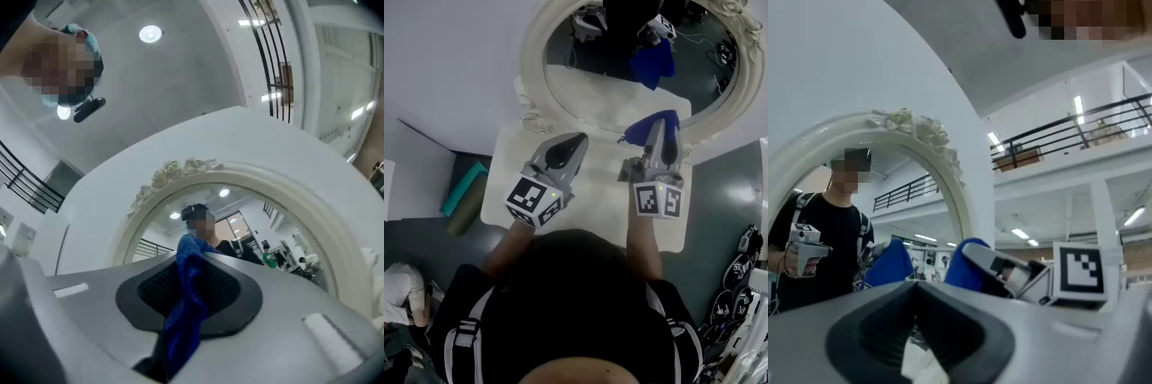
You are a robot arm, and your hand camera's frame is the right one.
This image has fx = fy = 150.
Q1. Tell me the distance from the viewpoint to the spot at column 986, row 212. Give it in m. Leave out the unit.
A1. 0.7

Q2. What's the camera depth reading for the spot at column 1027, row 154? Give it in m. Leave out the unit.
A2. 3.1

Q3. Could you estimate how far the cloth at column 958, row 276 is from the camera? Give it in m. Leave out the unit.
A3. 0.2

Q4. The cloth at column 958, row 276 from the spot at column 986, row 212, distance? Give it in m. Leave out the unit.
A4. 0.5

